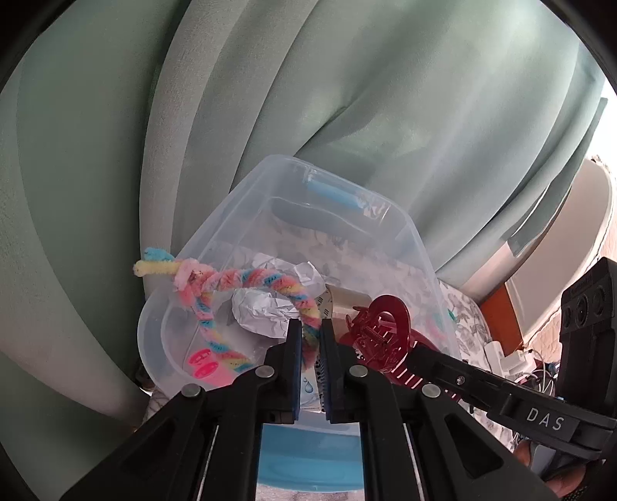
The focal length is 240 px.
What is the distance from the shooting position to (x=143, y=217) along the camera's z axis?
177 millimetres

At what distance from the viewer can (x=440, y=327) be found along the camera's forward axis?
0.17 metres

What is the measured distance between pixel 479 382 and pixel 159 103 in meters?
0.27

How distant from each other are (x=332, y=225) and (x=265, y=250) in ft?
0.38

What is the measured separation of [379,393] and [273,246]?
0.34 metres

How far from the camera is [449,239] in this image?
16.45 inches

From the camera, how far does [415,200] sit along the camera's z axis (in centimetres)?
37.7

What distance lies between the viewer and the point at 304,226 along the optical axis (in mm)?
347

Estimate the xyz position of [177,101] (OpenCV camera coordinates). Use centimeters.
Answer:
(-9.6, -12.1, 12.4)

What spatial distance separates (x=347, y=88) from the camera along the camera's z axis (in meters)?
0.26

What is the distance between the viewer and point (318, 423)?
10.1 centimetres

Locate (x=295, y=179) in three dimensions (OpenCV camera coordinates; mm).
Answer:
(-16, -112, 297)

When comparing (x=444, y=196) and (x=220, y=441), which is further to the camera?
(x=444, y=196)

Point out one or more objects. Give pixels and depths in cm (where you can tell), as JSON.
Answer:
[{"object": "container", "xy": [420, 246], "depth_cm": 24.8}, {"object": "pink hair clip", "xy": [202, 364]}, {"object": "twisted pastel pipe cleaner", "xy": [247, 281]}]

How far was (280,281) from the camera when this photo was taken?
0.12 metres

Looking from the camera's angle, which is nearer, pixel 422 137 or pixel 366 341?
pixel 366 341

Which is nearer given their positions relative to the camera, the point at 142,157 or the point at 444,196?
the point at 142,157

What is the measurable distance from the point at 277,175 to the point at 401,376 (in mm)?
261
